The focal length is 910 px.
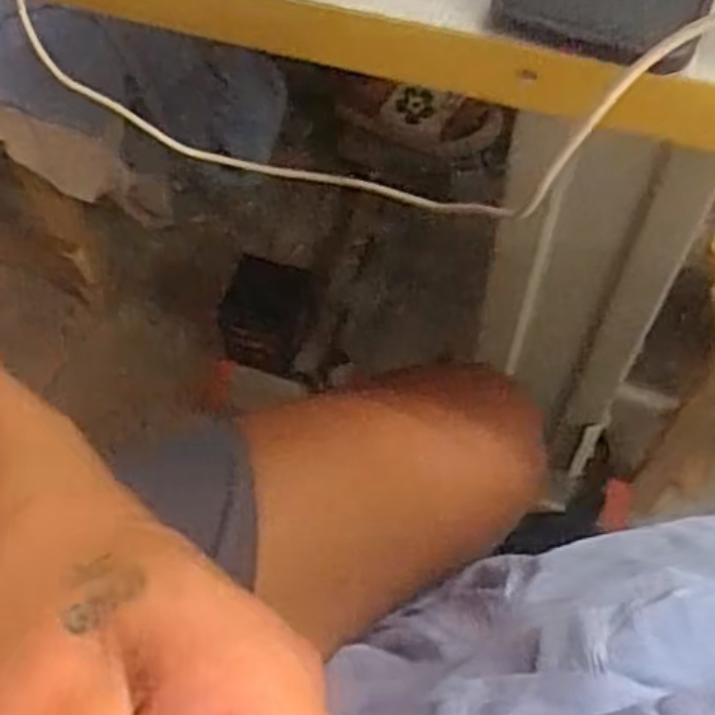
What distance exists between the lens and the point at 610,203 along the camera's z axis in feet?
1.90

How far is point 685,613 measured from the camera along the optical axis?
1.086ft

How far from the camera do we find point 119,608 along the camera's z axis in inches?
7.48

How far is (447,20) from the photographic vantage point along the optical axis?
36.4 cm

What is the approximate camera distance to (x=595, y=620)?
0.34 meters

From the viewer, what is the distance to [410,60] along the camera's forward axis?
0.38 meters

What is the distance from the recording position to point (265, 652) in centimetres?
19.0

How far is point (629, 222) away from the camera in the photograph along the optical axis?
590 mm
